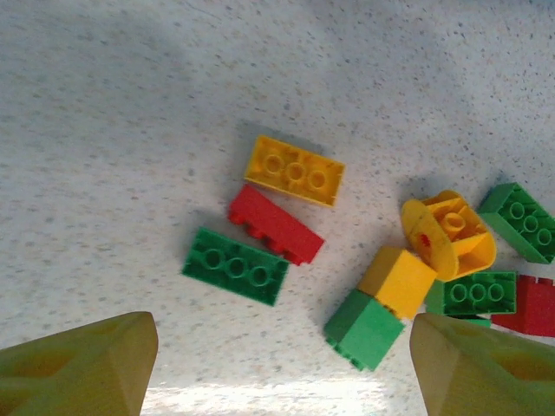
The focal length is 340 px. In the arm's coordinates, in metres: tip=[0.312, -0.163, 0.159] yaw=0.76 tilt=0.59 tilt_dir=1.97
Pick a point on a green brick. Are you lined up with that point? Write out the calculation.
Green brick: pixel (235, 266)
Going straight down, the gripper lands at: (237, 274)
Offset right in the picture ≈ -0.001 m
Offset up in the picture ≈ 0.005 m
Picture right, in the arm's axes = (cos(yaw), sin(yaw)) = (cos(0.76), sin(0.76)) = (0.725, 0.689)
Picture up, in the arm's axes = (-sin(yaw), cos(yaw)) = (-0.689, 0.725)
Move = offset right × picture right + offset up × picture up = -0.001 × (0.725, 0.689) + 0.005 × (-0.689, 0.725) = (-0.004, 0.003) m
Target = tip + move = (0.312, -0.163) + (-0.004, 0.003) = (0.308, -0.160) m
Length of the move = √((-0.004)² + 0.003²) = 0.005 m
Lined up (within 0.02 m)? 0.005 < 0.02, so yes
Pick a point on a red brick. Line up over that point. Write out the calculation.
Red brick: pixel (275, 224)
Going straight down, the gripper lands at: (237, 274)
Offset right in the picture ≈ 0.023 m
Offset up in the picture ≈ 0.032 m
Picture right, in the arm's axes = (cos(yaw), sin(yaw)) = (cos(0.76), sin(0.76)) = (0.725, 0.689)
Picture up, in the arm's axes = (-sin(yaw), cos(yaw)) = (-0.689, 0.725)
Move = offset right × picture right + offset up × picture up = 0.023 × (0.725, 0.689) + 0.032 × (-0.689, 0.725) = (-0.005, 0.039) m
Target = tip + move = (0.312, -0.163) + (-0.005, 0.039) = (0.307, -0.124) m
Length of the move = √((-0.005)² + 0.039²) = 0.039 m
Already lined up (within 0.02 m)? 0.039 ≥ 0.02, so no
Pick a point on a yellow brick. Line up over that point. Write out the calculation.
Yellow brick: pixel (295, 171)
Going straight down, the gripper lands at: (237, 274)
Offset right in the picture ≈ 0.039 m
Offset up in the picture ≈ 0.069 m
Picture right, in the arm's axes = (cos(yaw), sin(yaw)) = (cos(0.76), sin(0.76)) = (0.725, 0.689)
Picture up, in the arm's axes = (-sin(yaw), cos(yaw)) = (-0.689, 0.725)
Move = offset right × picture right + offset up × picture up = 0.039 × (0.725, 0.689) + 0.069 × (-0.689, 0.725) = (-0.019, 0.077) m
Target = tip + move = (0.312, -0.163) + (-0.019, 0.077) = (0.293, -0.086) m
Length of the move = √((-0.019)² + 0.077²) = 0.079 m
Already lined up (within 0.02 m)? 0.079 ≥ 0.02, so no
